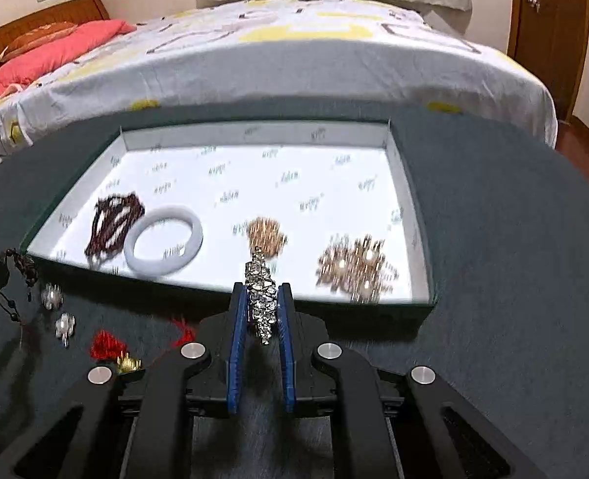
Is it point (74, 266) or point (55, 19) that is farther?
point (55, 19)

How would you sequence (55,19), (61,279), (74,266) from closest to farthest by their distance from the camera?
1. (74,266)
2. (61,279)
3. (55,19)

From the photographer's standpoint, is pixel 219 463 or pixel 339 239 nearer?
pixel 219 463

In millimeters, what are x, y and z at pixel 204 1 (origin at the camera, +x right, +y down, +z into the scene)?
(-528, -1490, 1398)

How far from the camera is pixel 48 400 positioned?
5.40 inches

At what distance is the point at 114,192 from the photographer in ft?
0.94

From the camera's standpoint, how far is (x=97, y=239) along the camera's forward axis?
23.0cm

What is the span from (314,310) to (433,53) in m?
0.47

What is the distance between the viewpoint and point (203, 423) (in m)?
0.14

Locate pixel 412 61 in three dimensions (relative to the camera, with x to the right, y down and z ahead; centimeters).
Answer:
(20.5, -28.9, 41.3)

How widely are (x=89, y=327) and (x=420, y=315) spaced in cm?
22.6

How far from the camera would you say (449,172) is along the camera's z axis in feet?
0.96

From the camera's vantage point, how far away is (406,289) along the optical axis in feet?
0.65

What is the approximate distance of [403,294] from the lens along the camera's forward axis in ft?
0.64

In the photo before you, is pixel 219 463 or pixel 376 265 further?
pixel 376 265

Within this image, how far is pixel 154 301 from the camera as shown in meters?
0.19

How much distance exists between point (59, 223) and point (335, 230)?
0.885 ft

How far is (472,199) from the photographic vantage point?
262 millimetres

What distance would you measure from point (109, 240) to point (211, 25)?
0.88m

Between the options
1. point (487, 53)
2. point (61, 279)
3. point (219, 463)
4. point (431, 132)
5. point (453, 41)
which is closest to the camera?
point (219, 463)

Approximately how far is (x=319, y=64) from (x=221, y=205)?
13.24 inches

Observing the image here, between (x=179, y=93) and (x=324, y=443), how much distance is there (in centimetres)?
58.3

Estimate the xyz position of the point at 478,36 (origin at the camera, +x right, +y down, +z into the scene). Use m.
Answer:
(1.243, -1.252, 1.347)
